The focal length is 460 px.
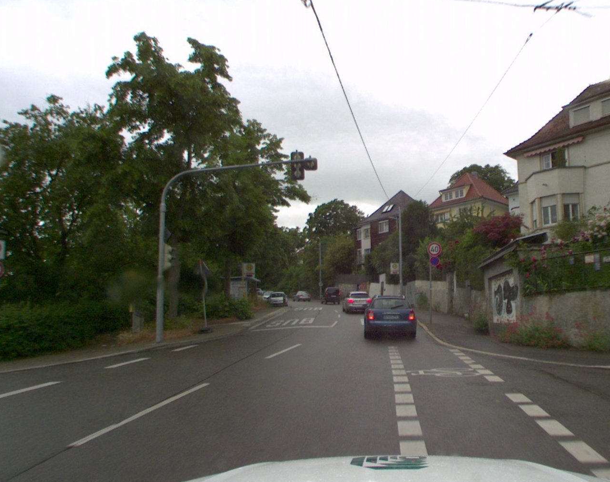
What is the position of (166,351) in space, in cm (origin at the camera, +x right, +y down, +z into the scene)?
(-388, 320, 1413)

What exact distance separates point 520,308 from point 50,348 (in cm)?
1642

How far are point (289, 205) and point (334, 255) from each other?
4129 cm

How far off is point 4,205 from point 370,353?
55.0 feet

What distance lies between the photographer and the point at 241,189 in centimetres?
2709

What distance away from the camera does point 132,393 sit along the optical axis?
7528 millimetres

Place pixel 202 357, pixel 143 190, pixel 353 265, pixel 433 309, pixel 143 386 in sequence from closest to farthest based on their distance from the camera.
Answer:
pixel 143 386, pixel 202 357, pixel 143 190, pixel 433 309, pixel 353 265

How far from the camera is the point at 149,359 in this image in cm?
1231

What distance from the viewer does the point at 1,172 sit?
1948 centimetres

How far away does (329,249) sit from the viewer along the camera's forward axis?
6880 centimetres

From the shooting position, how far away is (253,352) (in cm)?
1204

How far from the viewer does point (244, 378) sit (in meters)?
8.28

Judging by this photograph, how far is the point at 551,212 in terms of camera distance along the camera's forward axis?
2581 cm

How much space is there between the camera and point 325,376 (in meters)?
7.92

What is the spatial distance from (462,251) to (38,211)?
18078 millimetres

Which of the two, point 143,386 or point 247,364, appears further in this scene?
point 247,364

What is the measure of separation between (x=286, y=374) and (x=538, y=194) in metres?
23.7

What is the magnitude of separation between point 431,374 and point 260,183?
20.0 m

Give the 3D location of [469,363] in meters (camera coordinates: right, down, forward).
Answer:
(3.33, 2.43, 8.79)

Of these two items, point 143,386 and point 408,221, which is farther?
point 408,221

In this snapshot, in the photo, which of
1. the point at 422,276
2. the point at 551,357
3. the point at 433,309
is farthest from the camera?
the point at 422,276

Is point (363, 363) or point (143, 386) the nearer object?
point (143, 386)

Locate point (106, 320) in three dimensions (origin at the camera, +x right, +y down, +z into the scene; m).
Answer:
(-8.32, 3.47, 21.62)
